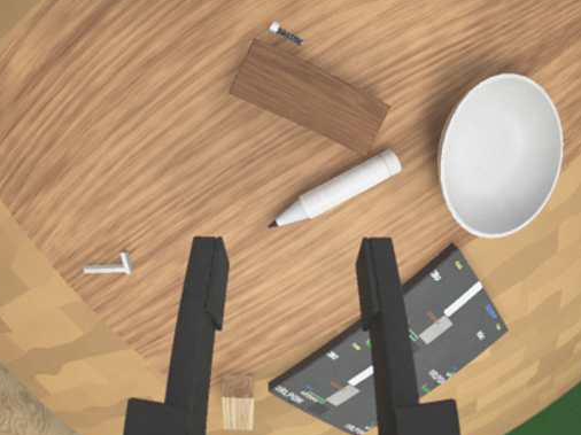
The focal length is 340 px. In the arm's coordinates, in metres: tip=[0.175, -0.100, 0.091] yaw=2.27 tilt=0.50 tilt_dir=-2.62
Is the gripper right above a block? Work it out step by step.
Block: at (309, 96)
Where the gripper would land: (276, 174)
Error right in the image ≈ 0.020 m
Error up in the image ≈ 0.056 m
Image right, in the arm's axes = (cos(yaw), sin(yaw)) = (cos(2.27), sin(2.27)) = (-0.644, 0.765)
Image up, in the arm's axes = (-sin(yaw), cos(yaw)) = (-0.765, -0.644)
Move = error right × image right + error up × image up = 0.020 × (-0.644, 0.765) + 0.056 × (-0.765, -0.644) = (-0.056, -0.021) m
New position = tip + move = (0.175, -0.100) + (-0.056, -0.021) = (0.119, -0.121) m
Distance to move = √((-0.056)² + (-0.021)²) = 0.060 m
Lined up (within 0.02 m)? 0.060 ≥ 0.02, so no
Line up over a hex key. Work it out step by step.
Hex key: at (111, 268)
Where the gripper would land: (276, 174)
Error right in the image ≈ -0.141 m
Error up in the image ≈ -0.073 m
Image right, in the arm's axes = (cos(yaw), sin(yaw)) = (cos(2.27), sin(2.27)) = (-0.644, 0.765)
Image up, in the arm's axes = (-sin(yaw), cos(yaw)) = (-0.765, -0.644)
Move = error right × image right + error up × image up = -0.141 × (-0.644, 0.765) + (-0.073) × (-0.765, -0.644) = (0.147, -0.061) m
New position = tip + move = (0.175, -0.100) + (0.147, -0.061) = (0.322, -0.161) m
Distance to move = √(0.147² + (-0.061)²) = 0.159 m
Lined up before the move (within 0.02 m)? 0.159 ≥ 0.02, so no
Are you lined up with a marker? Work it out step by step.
Marker: at (341, 188)
Where the gripper would land: (276, 174)
Error right in the image ≈ 0.045 m
Error up in the image ≈ -0.007 m
Image right, in the arm's axes = (cos(yaw), sin(yaw)) = (cos(2.27), sin(2.27)) = (-0.644, 0.765)
Image up, in the arm's axes = (-sin(yaw), cos(yaw)) = (-0.765, -0.644)
Move = error right × image right + error up × image up = 0.045 × (-0.644, 0.765) + (-0.007) × (-0.765, -0.644) = (-0.024, 0.039) m
New position = tip + move = (0.175, -0.100) + (-0.024, 0.039) = (0.151, -0.061) m
Distance to move = √((-0.024)² + 0.039²) = 0.046 m
Lined up (within 0.02 m)? 0.046 ≥ 0.02, so no
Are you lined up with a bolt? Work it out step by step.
Bolt: at (285, 33)
Where the gripper would land: (276, 174)
Error right in the image ≈ 0.006 m
Error up in the image ≈ 0.101 m
Image right, in the arm's axes = (cos(yaw), sin(yaw)) = (cos(2.27), sin(2.27)) = (-0.644, 0.765)
Image up, in the arm's axes = (-sin(yaw), cos(yaw)) = (-0.765, -0.644)
Move = error right × image right + error up × image up = 0.006 × (-0.644, 0.765) + 0.101 × (-0.765, -0.644) = (-0.081, -0.060) m
New position = tip + move = (0.175, -0.100) + (-0.081, -0.060) = (0.094, -0.160) m
Distance to move = √((-0.081)² + (-0.060)²) = 0.101 m
Lined up (within 0.02 m)? 0.101 ≥ 0.02, so no
